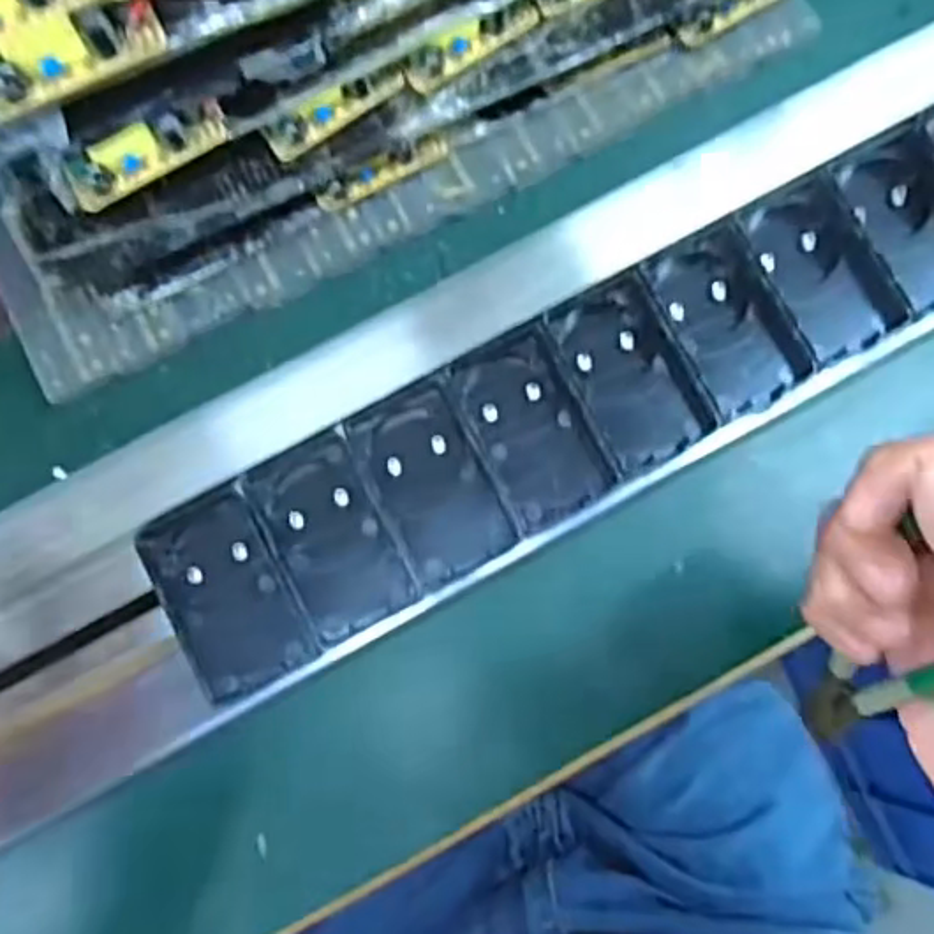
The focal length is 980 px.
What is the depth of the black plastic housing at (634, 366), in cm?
38.2
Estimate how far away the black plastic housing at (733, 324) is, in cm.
38.5
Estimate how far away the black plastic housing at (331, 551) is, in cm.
37.4
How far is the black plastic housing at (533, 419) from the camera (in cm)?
38.0
